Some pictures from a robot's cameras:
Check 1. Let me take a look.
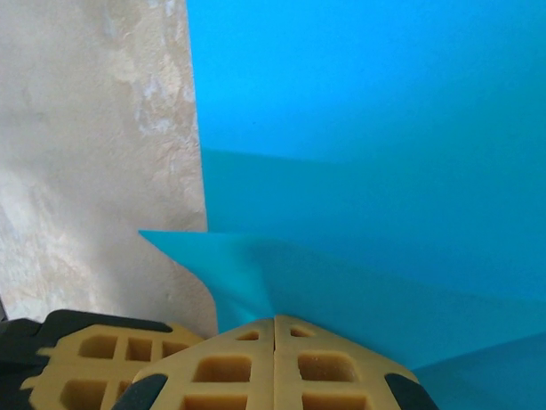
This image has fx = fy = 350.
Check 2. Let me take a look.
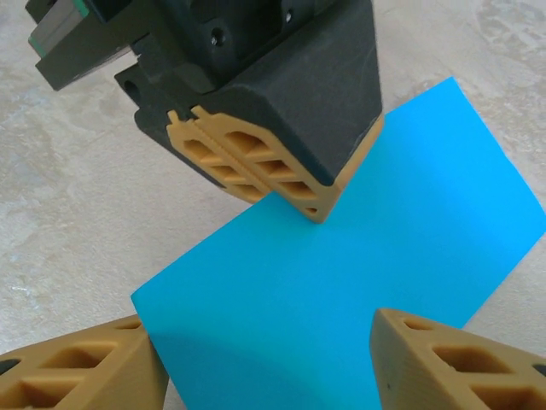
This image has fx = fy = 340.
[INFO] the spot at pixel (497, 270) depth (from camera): 6.3 inches.
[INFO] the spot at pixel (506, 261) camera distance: 6.4 inches.
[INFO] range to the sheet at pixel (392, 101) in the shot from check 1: 2.6 inches.
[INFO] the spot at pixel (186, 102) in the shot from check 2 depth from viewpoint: 3.0 inches.
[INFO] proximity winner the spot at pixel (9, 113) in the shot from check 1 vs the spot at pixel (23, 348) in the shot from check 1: The spot at pixel (23, 348) in the shot from check 1.
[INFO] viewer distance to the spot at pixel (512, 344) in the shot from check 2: 6.0 inches.
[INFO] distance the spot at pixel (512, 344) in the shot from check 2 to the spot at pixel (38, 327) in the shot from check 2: 7.9 inches.
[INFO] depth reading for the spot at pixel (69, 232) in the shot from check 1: 7.1 inches.
